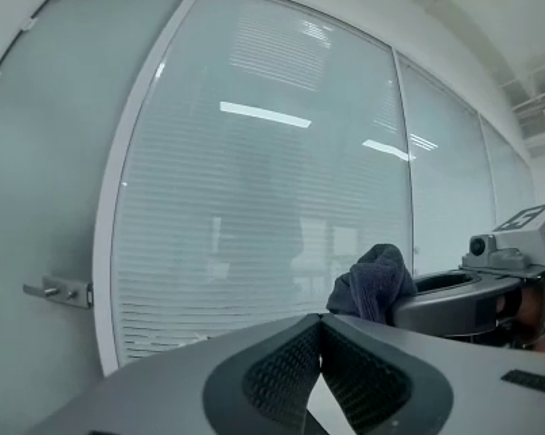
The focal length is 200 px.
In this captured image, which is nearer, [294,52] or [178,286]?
[178,286]

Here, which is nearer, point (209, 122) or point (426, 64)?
point (209, 122)

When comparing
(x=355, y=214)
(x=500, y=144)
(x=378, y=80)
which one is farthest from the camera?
(x=500, y=144)

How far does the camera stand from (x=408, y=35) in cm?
93.7

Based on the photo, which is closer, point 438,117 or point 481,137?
point 438,117

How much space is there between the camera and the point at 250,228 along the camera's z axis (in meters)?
0.619

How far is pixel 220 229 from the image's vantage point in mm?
600

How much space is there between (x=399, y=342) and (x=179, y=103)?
2.493 ft

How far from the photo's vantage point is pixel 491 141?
43.10 inches

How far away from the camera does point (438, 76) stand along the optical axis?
96.7 cm

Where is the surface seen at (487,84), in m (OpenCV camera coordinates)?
(2.305, -1.534, 1.249)

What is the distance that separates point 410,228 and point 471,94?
1.613m

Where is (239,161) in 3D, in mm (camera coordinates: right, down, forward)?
(-105, -170, 628)

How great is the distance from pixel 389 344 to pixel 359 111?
0.906 metres

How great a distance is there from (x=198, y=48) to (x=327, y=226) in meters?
0.803

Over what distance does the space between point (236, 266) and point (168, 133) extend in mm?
447

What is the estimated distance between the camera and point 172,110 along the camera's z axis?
0.593 metres

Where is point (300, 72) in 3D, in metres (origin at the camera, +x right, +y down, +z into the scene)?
(0.088, -0.575, 0.705)

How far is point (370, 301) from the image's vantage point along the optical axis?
0.106 m

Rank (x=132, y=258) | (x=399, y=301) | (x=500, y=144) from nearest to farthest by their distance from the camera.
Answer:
(x=399, y=301) < (x=132, y=258) < (x=500, y=144)

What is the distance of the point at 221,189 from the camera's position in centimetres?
61.1

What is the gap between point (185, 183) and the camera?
0.589 metres

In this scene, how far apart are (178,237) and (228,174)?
233 millimetres
